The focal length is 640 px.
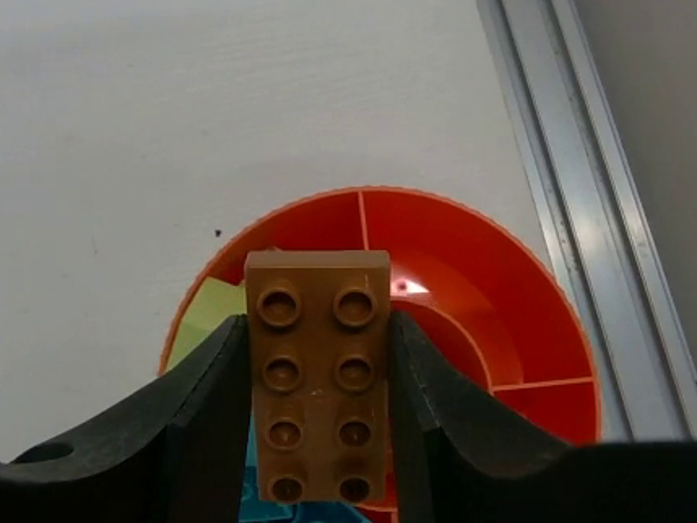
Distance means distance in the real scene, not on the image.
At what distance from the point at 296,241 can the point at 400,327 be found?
0.380 feet

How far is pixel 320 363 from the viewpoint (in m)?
0.14

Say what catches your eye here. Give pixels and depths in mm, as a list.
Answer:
- brown eight-stud lego (320,379): 143 mm
- orange divided bowl (471,273): 281 mm
- aluminium rail (569,125): 353 mm

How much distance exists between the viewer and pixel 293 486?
0.15 metres

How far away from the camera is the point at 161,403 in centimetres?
9.3

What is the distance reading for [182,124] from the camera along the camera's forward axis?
33.0 cm

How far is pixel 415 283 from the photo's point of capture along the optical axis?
0.967ft

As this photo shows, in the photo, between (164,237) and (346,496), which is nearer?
(346,496)

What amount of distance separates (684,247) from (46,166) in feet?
1.11

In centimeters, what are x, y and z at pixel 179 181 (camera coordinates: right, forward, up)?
(-8.5, 32.3, 4.1)

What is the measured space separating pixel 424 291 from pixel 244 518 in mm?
134

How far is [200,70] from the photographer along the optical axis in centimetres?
33.7

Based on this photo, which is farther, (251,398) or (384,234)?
(384,234)

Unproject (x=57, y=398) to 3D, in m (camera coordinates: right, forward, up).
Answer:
(-0.135, 0.297, -0.064)

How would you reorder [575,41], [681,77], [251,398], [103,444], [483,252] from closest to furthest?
[103,444] → [251,398] → [483,252] → [681,77] → [575,41]

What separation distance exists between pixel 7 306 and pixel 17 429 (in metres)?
0.06

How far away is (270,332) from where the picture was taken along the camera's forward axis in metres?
0.14

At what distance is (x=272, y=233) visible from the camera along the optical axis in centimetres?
23.2
